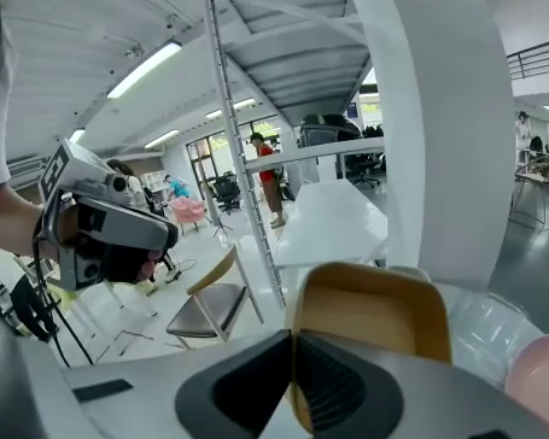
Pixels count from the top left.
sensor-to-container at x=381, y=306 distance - 13.4cm.
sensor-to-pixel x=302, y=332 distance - 9.4cm.
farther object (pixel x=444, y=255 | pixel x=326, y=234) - Pixel x=326, y=234.
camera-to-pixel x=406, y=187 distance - 34.7cm.
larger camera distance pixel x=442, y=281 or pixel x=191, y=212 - Pixel x=191, y=212.
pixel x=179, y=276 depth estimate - 208.0cm.
